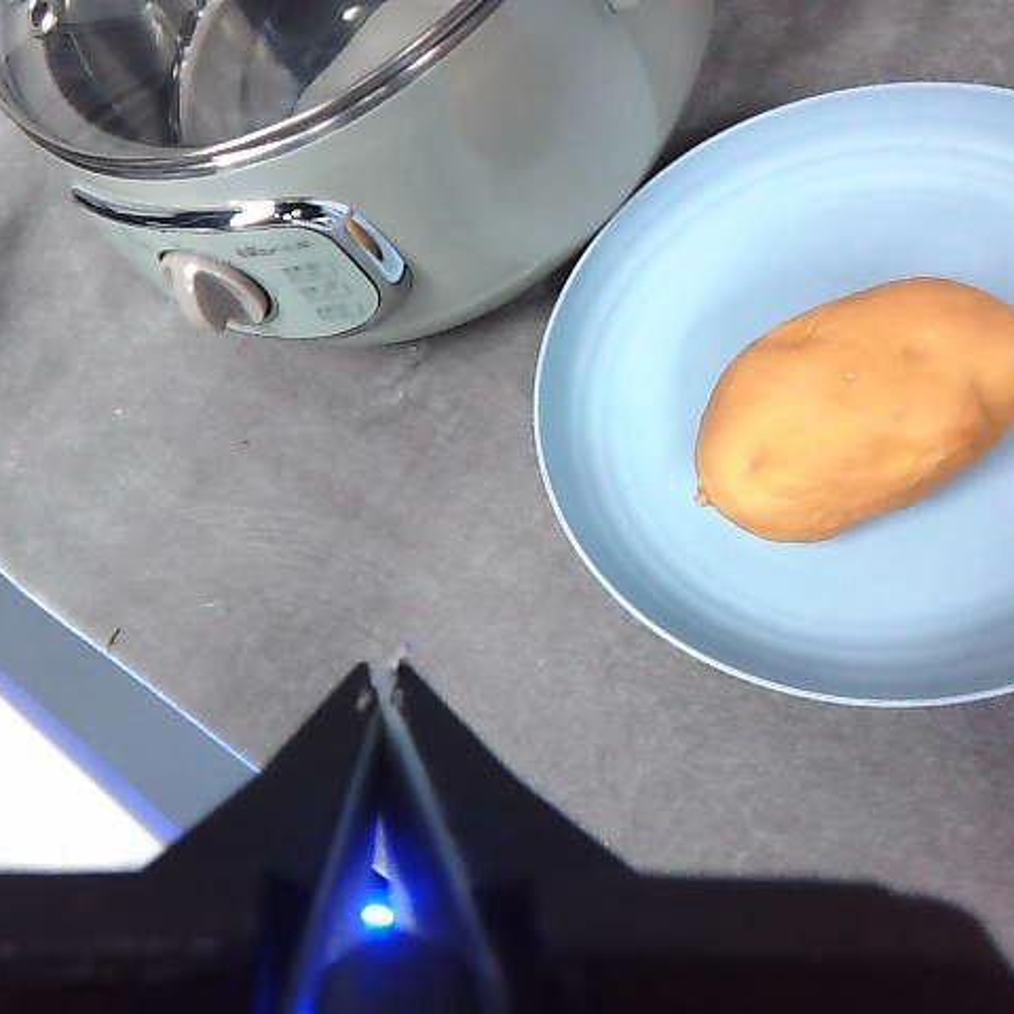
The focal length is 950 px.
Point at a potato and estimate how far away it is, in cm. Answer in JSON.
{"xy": [867, 408], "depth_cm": 25.5}
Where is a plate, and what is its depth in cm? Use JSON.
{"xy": [683, 550], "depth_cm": 31.7}
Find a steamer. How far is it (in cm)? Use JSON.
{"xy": [387, 148], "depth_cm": 26.8}
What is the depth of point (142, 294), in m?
0.460
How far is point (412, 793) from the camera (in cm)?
9.7
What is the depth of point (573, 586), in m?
0.334
